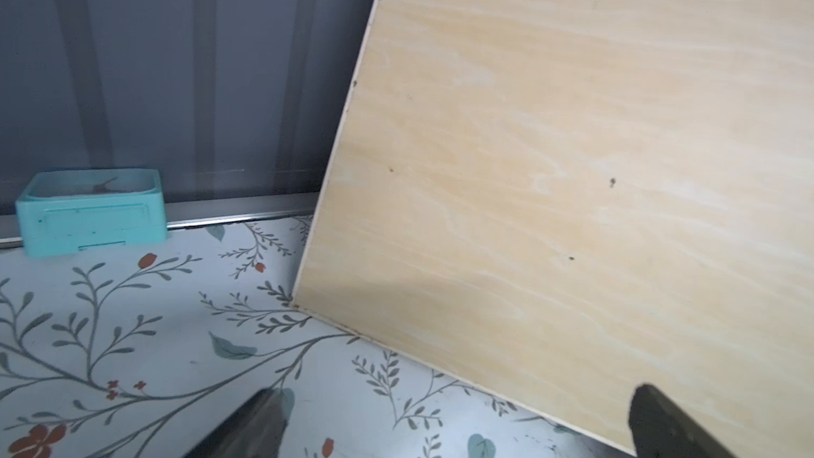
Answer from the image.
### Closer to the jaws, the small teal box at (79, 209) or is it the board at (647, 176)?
board

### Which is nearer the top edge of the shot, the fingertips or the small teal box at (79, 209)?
the small teal box at (79, 209)

